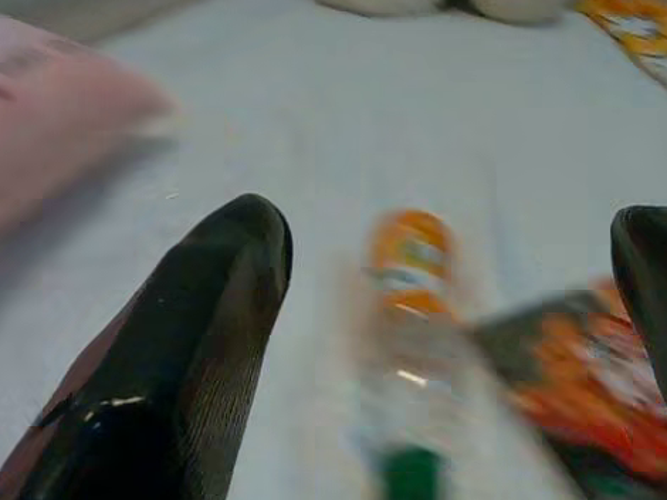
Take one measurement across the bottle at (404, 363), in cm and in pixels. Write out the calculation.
Physical span ≈ 4.4 cm
Endpoints: (375, 363), (459, 363)
Span in pixels = 459 − 375 = 84 px
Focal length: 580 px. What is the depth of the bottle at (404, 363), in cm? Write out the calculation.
Depth = focal length × physical span ÷ span in pixels = 580 × 4.4 ÷ 84 = 30.4 cm
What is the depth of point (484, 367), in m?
0.309
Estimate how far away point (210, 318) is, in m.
0.065
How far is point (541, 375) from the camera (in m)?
0.305
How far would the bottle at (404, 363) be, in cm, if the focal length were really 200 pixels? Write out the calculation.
Depth = focal length × physical span ÷ span in pixels = 200 × 4.4 ÷ 84 = 10.5 cm
